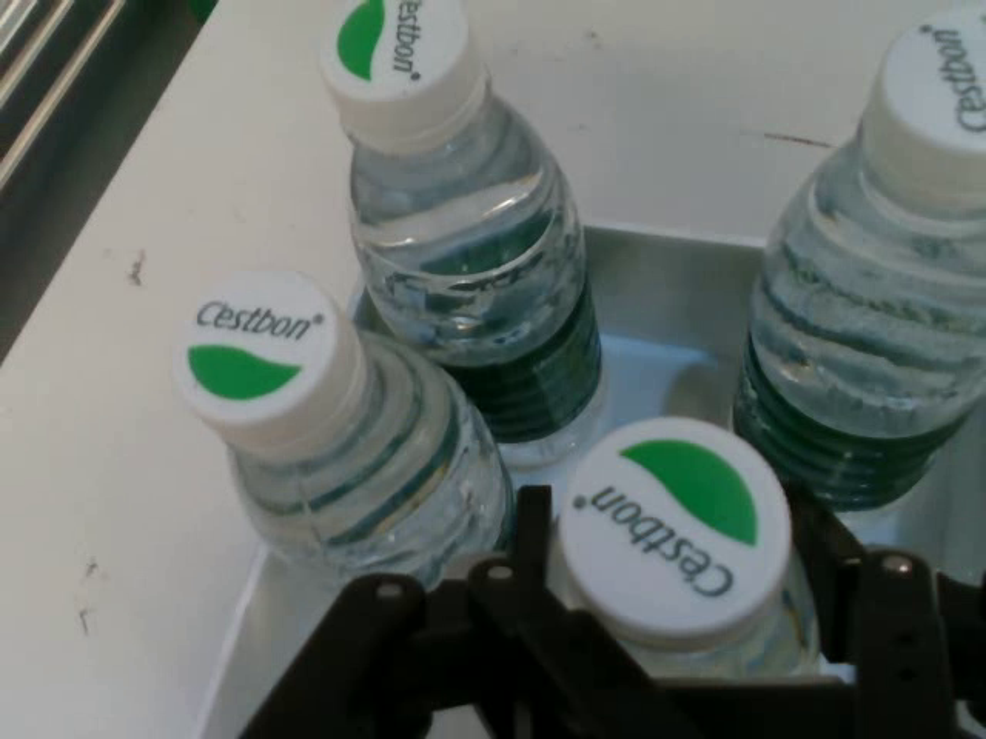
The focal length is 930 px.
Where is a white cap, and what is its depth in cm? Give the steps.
Pixel: (402, 65)
Opposite edges: (325, 76), (487, 76)
Apparent span = 487 - 325 = 162 px
Physical span ≈ 3.2 cm
Depth = focal length * physical span / apparent span = 930 * 3.2 / 162 = 18.4 cm
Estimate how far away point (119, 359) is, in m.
0.41
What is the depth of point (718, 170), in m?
0.39
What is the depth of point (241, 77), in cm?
46.1
